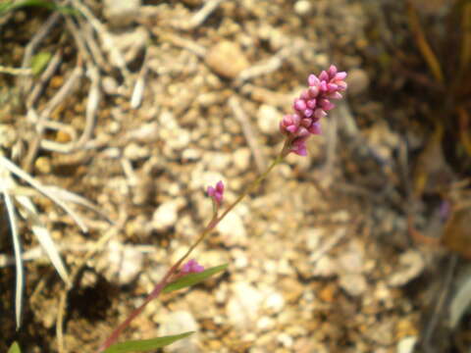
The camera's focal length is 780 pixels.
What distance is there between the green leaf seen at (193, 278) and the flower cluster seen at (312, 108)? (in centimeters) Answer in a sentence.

A string stretched from the green leaf seen at (193, 278) to the flower cluster seen at (312, 108) would measure 5.6 centimeters.

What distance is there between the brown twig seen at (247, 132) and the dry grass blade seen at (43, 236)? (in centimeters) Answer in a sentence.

A string stretched from the brown twig seen at (247, 132) to the dry grass blade seen at (43, 236) would measure 7.5 centimeters.

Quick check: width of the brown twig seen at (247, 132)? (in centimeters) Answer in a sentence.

To grasp the brown twig seen at (247, 132), the gripper must open about 0.3 centimeters.

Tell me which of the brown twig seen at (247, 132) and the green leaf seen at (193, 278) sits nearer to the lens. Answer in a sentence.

Of the brown twig seen at (247, 132) and the green leaf seen at (193, 278), nearest the camera position is the green leaf.

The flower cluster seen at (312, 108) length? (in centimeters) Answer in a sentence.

The maximum extent of the flower cluster seen at (312, 108) is roughly 2.4 centimeters.

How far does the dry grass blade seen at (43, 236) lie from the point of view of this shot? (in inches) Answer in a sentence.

In this image, the depth of the dry grass blade seen at (43, 236) is roughly 8.7 inches.

